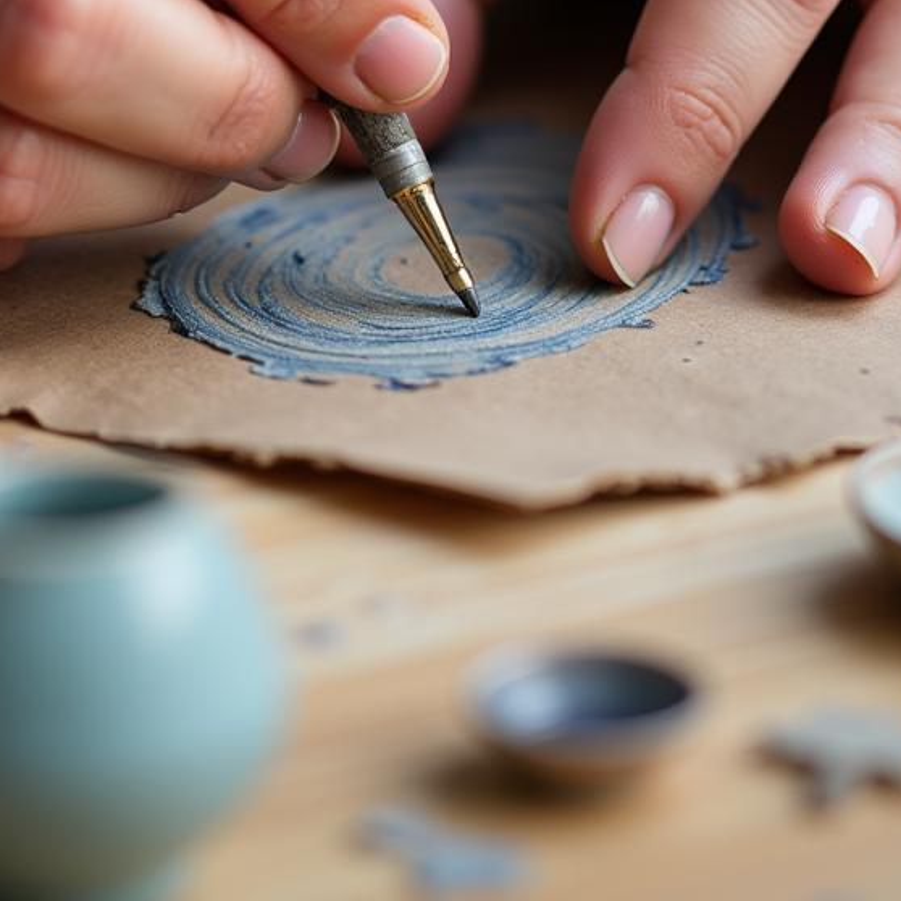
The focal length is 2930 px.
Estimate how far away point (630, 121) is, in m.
0.43
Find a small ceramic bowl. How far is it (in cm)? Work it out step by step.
Position in the image: (575, 709)
Edge pixels: (464, 699), (691, 716)
Size in pixels = sqrt((691 - 464)^2 + (716 - 699)^2) = 228 px
Physical size: about 2.4 cm
Depth = focal length * physical size / size in pixels = 2930 * 2.4 / 228 = 30.8 cm
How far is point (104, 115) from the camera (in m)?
0.39
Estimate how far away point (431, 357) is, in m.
0.39
